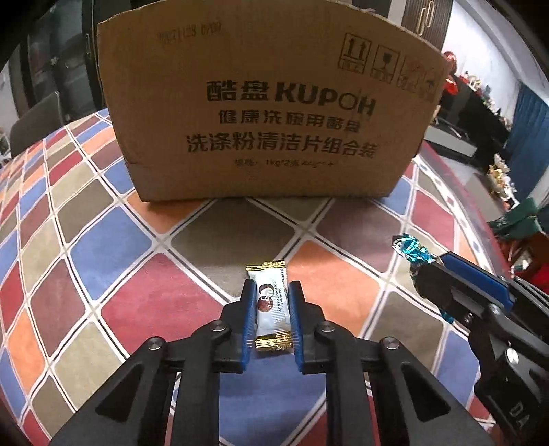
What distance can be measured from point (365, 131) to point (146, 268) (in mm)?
178

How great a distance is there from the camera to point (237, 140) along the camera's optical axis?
0.12 m

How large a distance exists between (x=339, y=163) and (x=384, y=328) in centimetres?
12.3

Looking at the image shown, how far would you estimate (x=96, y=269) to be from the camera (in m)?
0.12

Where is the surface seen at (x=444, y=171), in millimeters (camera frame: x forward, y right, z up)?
(252, 286, 104)

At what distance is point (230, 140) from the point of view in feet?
0.40

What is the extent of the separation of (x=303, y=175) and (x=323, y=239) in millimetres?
50

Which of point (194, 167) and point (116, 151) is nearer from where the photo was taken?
point (194, 167)

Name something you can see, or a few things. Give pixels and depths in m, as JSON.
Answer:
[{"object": "white wrapper", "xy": [271, 308], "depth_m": 0.114}, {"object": "cardboard box", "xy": [268, 113], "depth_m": 0.108}]

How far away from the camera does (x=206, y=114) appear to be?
10.3cm

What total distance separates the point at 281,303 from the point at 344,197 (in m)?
0.12

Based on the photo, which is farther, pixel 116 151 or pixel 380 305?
pixel 116 151

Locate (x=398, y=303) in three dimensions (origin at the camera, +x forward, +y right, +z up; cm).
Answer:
(12.9, 9.3, -5.2)

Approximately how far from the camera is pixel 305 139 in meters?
0.13

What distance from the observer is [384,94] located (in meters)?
0.10

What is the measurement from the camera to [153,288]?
12.1cm

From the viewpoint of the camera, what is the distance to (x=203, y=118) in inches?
4.14

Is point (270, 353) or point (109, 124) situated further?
point (109, 124)
